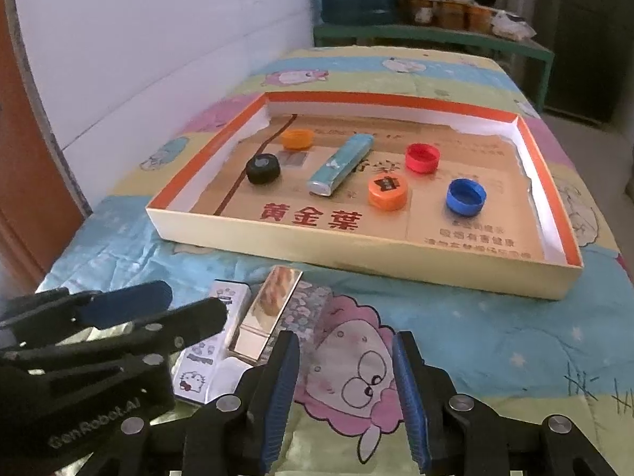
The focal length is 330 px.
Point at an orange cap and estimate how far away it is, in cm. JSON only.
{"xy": [388, 188], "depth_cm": 23.8}
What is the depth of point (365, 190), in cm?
25.6
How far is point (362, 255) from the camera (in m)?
0.191
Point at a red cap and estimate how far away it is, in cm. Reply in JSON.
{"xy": [421, 157], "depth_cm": 27.9}
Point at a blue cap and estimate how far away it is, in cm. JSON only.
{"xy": [465, 196], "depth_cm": 24.2}
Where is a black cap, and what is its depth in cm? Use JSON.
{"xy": [263, 167], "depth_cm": 26.4}
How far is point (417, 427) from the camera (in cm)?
7.4
